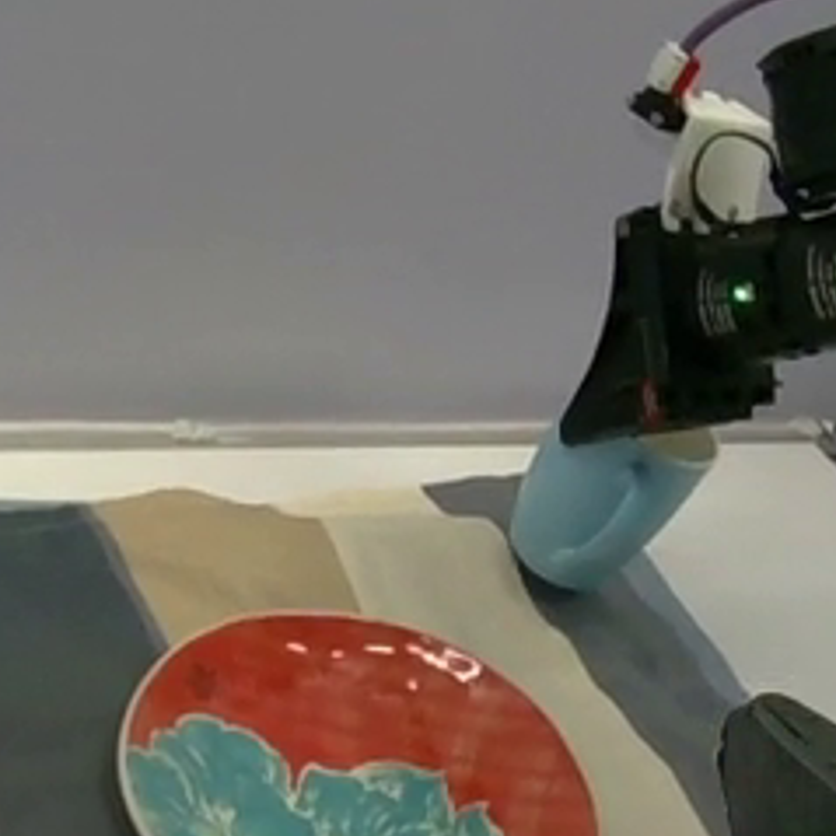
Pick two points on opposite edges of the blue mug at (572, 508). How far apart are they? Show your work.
Actual size: about 8.8 cm
Edges: (516, 507), (676, 511)
Size in the image = sqrt((676 - 516)^2 + (511 - 507)^2) = 160 px
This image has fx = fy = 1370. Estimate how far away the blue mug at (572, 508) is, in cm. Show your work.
Depth = focal length * actual size / size in the image = 1370 * 8.8 / 160 = 75.4 cm
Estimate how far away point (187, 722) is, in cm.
60.6
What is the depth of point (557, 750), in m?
0.652
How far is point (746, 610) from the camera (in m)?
0.837
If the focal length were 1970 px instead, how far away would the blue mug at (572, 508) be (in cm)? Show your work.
Depth = focal length * actual size / size in the image = 1970 * 8.8 / 160 = 108.3 cm
